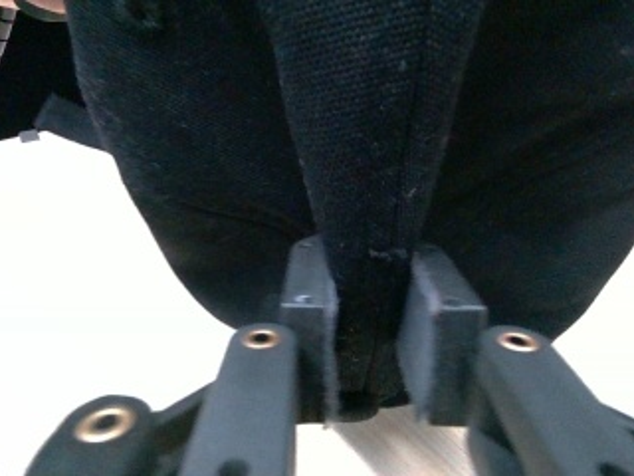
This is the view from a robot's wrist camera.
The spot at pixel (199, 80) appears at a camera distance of 8.5 centimeters.
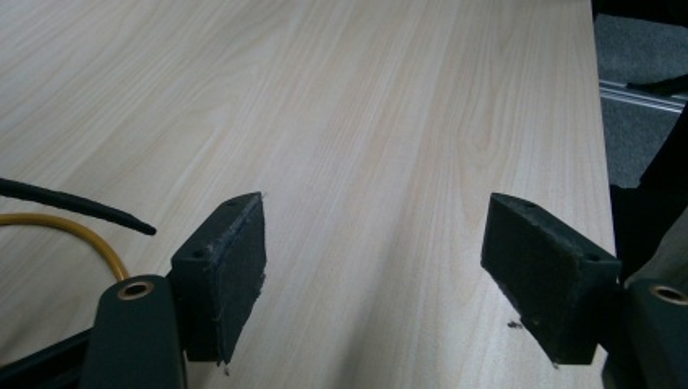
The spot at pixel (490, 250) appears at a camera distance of 10.5 centimeters.
